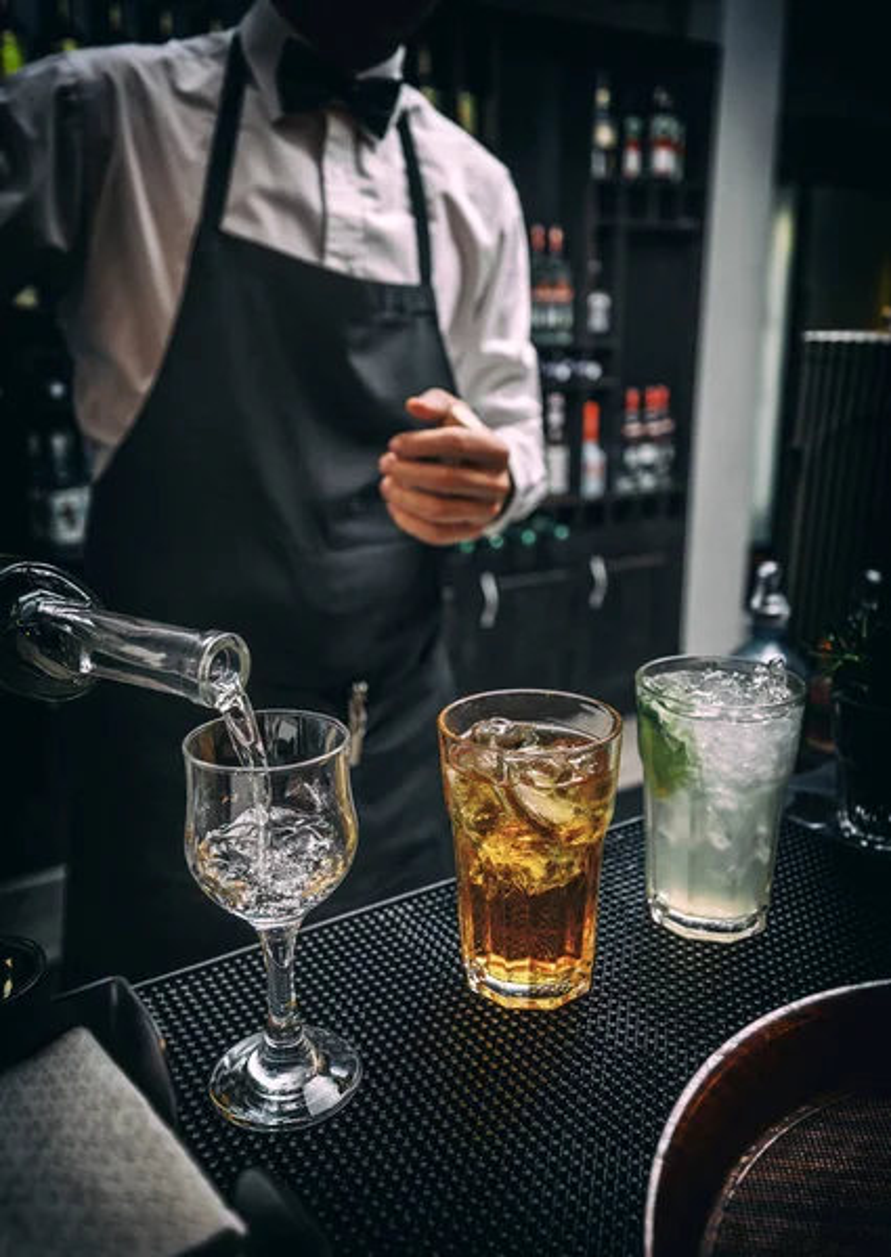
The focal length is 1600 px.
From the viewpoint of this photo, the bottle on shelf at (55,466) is 1934 mm away.
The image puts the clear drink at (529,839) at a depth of 810 mm.
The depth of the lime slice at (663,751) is 879 mm.
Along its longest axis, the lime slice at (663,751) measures 55 mm.
